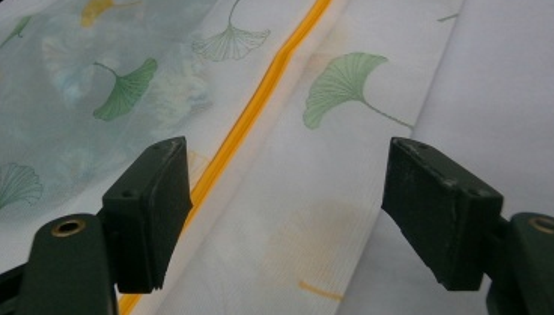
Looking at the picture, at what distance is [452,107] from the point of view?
0.149 meters

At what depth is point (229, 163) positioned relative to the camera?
6.80 inches

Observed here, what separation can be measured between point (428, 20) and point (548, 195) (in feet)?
0.357

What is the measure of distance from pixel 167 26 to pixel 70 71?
8.1 centimetres

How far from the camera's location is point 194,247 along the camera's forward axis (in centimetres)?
15.4

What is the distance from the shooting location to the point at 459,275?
0.073 m

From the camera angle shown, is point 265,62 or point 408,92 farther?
point 265,62

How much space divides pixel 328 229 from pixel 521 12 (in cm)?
14.5

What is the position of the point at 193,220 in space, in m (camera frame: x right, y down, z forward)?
(-0.041, 0.031, 0.162)

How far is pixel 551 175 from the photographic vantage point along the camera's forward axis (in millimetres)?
122

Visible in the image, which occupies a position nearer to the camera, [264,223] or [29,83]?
[264,223]

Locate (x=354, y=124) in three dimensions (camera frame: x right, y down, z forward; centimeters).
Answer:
(3.8, -1.6, 16.1)

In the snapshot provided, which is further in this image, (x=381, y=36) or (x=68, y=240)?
(x=381, y=36)

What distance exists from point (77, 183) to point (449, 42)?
0.749ft

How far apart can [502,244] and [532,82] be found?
112 millimetres

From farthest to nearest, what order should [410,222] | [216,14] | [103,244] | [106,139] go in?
[216,14] → [106,139] → [410,222] → [103,244]

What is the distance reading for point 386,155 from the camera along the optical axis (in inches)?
5.80

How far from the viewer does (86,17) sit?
26.4cm

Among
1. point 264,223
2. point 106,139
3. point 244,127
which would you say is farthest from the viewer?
point 106,139

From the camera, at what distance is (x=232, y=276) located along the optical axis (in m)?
0.141

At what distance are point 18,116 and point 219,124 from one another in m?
0.163

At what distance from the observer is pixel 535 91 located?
140mm

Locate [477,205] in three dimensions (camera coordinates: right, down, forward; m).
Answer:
(0.042, 0.010, 0.069)
